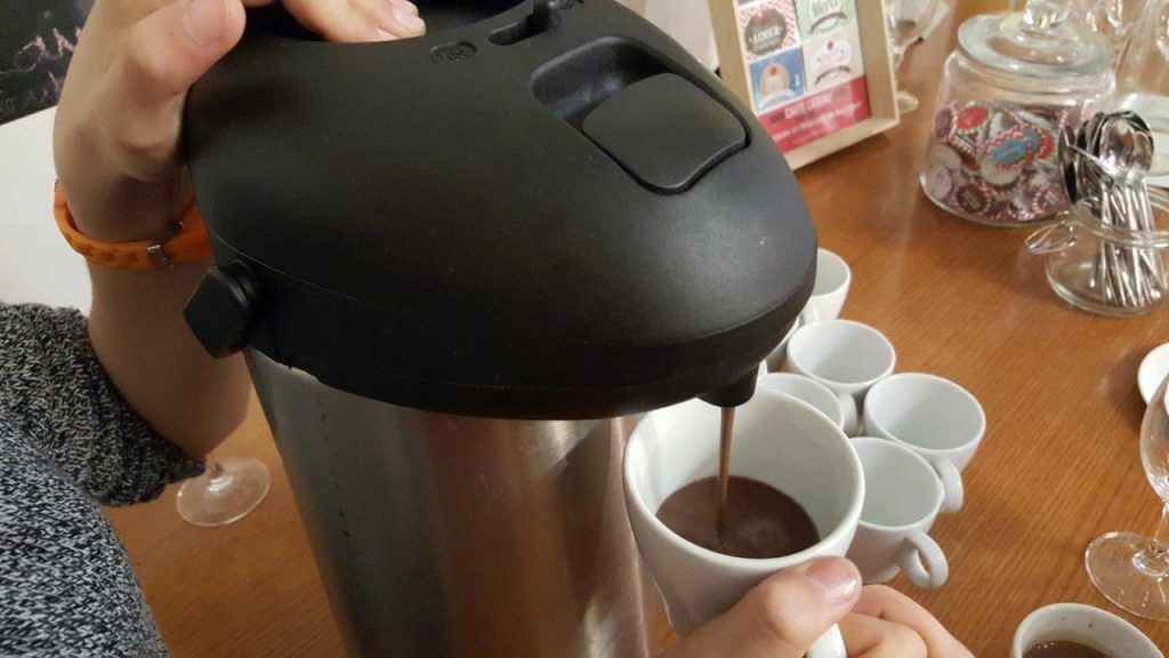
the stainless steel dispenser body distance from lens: 45.1cm
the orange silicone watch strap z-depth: 52.2cm
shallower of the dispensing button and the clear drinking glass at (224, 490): the dispensing button
